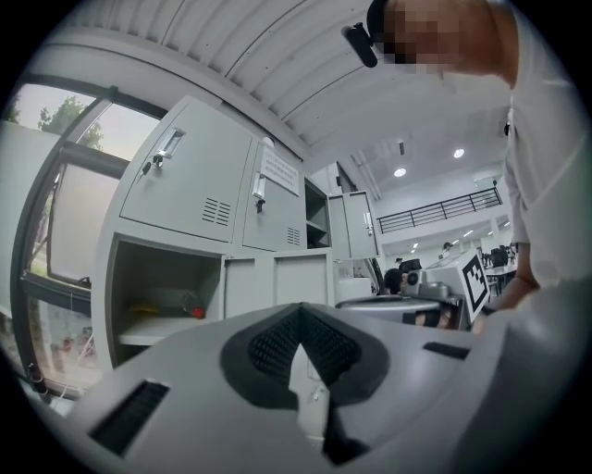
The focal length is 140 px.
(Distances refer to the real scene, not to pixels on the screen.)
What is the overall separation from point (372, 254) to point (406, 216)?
6.16 m

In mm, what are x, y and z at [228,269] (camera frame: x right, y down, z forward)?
(-166, 82, 314)

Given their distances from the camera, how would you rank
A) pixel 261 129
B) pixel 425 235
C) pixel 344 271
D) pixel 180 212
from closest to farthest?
pixel 180 212 → pixel 344 271 → pixel 261 129 → pixel 425 235

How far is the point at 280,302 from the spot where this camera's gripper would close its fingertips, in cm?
16.1

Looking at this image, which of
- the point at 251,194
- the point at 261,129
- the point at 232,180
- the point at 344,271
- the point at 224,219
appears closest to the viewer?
the point at 224,219

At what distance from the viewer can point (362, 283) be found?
96.2 cm

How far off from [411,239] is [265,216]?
21.624 feet

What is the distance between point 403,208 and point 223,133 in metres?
6.85

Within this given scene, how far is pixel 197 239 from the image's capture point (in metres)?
0.27

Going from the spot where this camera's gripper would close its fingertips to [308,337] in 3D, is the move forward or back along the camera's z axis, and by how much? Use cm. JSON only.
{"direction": "back", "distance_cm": 1.9}

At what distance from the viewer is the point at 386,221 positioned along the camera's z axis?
18.307 feet

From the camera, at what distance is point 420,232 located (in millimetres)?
4655

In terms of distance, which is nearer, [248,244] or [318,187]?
[248,244]

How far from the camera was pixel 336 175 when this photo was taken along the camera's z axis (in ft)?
8.29

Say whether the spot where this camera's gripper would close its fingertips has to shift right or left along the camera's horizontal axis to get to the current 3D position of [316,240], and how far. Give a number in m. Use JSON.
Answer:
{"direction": "right", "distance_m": 0.119}

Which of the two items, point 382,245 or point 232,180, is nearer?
point 232,180

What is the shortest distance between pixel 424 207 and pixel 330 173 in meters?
5.11

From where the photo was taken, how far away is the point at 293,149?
1.45 metres

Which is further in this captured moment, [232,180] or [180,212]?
[232,180]

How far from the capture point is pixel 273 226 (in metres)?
0.46

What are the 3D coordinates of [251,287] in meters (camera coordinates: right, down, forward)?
(-0.097, 0.109, 0.278)

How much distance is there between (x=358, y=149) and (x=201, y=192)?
1.59 m

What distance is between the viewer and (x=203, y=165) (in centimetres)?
30.7

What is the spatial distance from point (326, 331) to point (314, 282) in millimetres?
166

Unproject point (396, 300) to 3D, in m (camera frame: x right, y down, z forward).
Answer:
(0.124, 0.080, 0.144)

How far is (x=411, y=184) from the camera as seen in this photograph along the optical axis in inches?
194.83

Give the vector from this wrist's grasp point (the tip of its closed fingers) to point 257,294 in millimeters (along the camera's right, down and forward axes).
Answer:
(-85, 63, 149)
